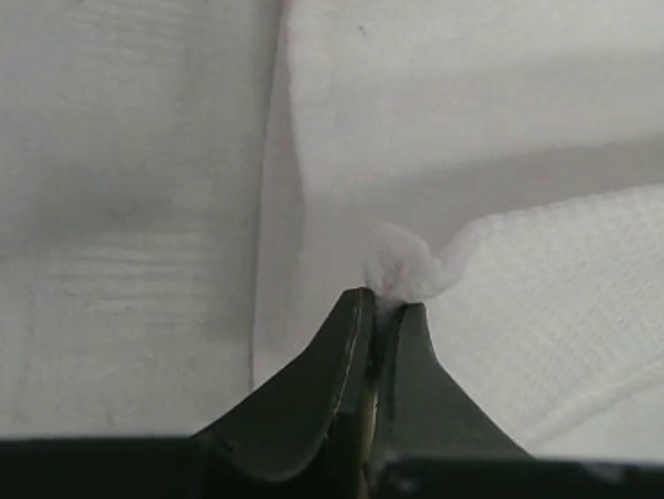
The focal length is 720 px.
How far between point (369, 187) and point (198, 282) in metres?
0.058

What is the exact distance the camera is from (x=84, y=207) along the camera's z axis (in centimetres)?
19.8

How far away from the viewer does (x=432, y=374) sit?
99 mm

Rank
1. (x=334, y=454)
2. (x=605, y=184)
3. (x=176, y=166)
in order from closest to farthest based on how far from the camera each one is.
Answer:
(x=334, y=454), (x=176, y=166), (x=605, y=184)

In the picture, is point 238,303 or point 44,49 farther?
point 238,303

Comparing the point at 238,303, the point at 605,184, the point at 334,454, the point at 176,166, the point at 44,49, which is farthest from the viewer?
the point at 605,184

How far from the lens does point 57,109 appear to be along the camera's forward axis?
0.188 m

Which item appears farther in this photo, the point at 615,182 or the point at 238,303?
the point at 615,182

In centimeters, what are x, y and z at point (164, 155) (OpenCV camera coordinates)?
(-4.6, -2.6, 20.1)

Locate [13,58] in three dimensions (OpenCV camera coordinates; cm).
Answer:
(-7.7, -4.7, 18.1)

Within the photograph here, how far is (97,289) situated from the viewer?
20.6 cm

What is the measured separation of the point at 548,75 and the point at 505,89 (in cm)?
1.7

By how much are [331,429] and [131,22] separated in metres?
0.141

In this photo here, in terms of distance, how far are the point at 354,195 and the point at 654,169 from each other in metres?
0.117

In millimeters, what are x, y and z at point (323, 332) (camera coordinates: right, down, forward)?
(-1, 14, 119)

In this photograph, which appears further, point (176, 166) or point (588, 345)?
point (588, 345)

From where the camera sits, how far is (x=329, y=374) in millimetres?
100

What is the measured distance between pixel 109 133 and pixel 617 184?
0.170 meters

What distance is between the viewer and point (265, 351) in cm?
23.2

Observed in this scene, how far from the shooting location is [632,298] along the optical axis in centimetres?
23.8

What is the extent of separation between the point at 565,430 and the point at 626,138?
0.364ft

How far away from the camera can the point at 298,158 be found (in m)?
0.211

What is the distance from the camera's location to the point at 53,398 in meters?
0.212
